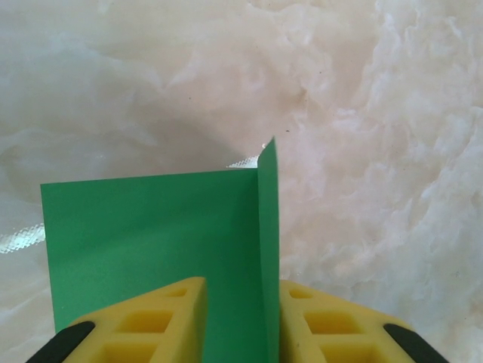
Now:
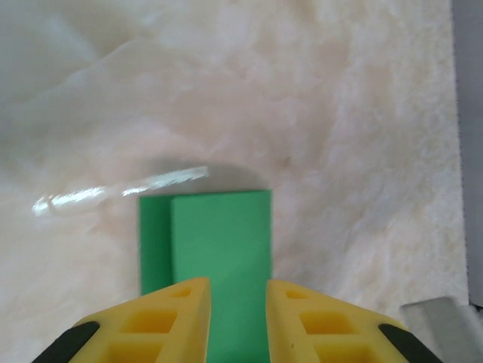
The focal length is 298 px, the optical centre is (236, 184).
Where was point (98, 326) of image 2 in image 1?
on the gripper
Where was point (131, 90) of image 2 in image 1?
out of view
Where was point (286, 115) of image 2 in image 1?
[294, 30]
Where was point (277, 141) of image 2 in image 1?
[281, 68]
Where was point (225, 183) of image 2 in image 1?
[198, 126]
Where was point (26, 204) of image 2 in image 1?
out of view
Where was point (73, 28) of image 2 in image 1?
out of view
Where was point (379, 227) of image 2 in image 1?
[463, 195]
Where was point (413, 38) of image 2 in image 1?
out of view
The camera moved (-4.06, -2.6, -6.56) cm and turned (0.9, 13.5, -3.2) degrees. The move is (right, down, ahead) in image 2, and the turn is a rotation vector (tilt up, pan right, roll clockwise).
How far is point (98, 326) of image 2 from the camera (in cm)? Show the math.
In image 1: it moves with the camera, so can't triangulate
Depth by eye ≈ 6.2 cm
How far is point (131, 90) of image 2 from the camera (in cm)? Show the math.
In image 1: out of view, so can't triangulate
Depth by eye ≈ 15.8 cm
